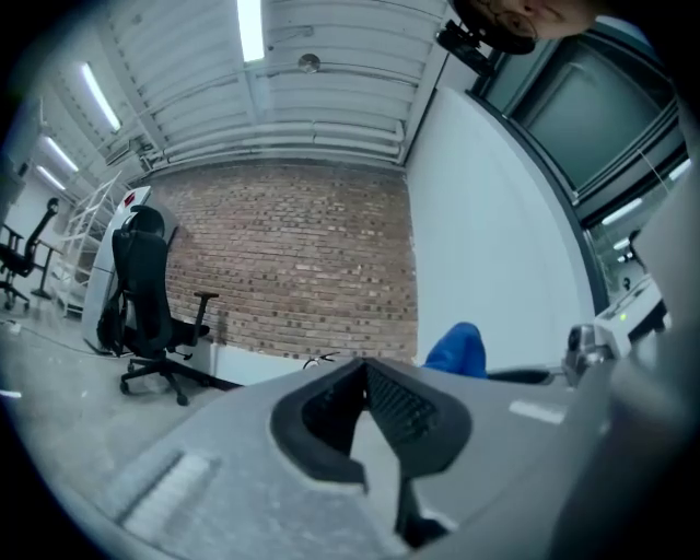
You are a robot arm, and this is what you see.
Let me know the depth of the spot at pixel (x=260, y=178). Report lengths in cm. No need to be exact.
Looks like 149 cm.

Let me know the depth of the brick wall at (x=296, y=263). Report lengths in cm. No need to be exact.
Looks like 129 cm.

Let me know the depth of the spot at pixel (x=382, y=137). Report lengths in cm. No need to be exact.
Looks like 135 cm.

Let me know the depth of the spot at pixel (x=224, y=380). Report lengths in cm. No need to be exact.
Looks like 89 cm.

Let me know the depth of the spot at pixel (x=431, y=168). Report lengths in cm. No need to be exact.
Looks like 123 cm.

